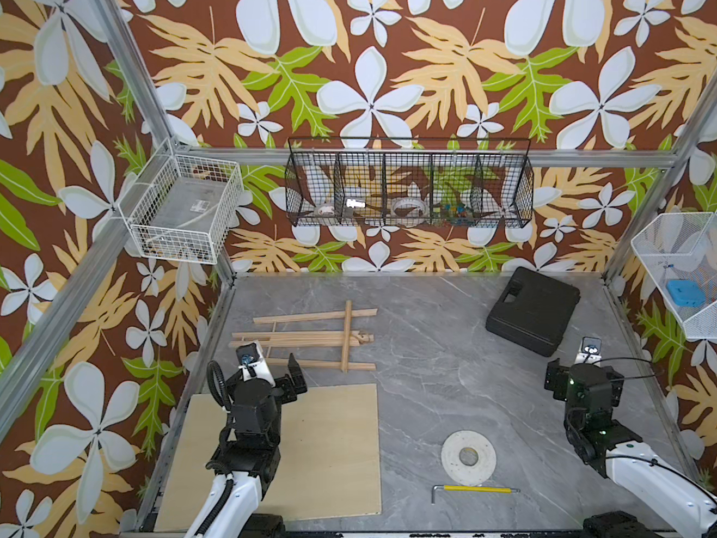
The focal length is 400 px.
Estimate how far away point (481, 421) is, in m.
0.941
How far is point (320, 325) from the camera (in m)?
1.117
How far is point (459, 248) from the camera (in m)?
1.191
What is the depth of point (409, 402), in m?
0.964
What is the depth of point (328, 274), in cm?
126.9
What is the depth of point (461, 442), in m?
0.897
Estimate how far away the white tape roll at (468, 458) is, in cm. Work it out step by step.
Endpoints: (449, 477), (488, 438)
Real size ≈ 12.3 cm
Apparent size = √((488 - 449)² + (477 - 438)²) = 55 px
Depth = focal length × real size / apparent size = 400 × 12.3 / 55 = 89.5 cm
